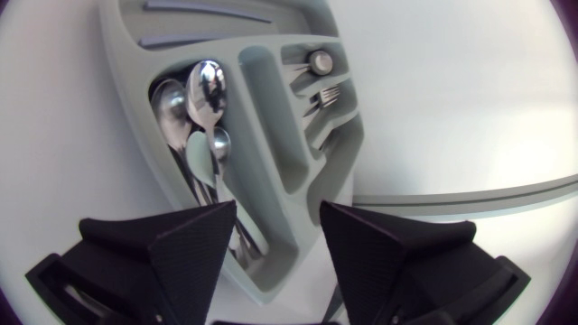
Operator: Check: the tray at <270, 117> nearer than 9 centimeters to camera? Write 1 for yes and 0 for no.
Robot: 0
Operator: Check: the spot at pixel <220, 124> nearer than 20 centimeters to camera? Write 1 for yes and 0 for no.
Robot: 1
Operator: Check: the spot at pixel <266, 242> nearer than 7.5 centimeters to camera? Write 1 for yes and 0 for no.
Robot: 0
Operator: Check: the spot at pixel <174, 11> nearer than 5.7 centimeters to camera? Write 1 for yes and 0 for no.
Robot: 0
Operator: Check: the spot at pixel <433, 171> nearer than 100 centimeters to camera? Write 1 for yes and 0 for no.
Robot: 1
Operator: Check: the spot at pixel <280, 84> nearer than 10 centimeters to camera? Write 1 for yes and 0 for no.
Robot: 0
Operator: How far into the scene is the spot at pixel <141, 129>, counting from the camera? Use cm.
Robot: 8.1 centimeters
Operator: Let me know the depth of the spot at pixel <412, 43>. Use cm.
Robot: 40.5 centimeters
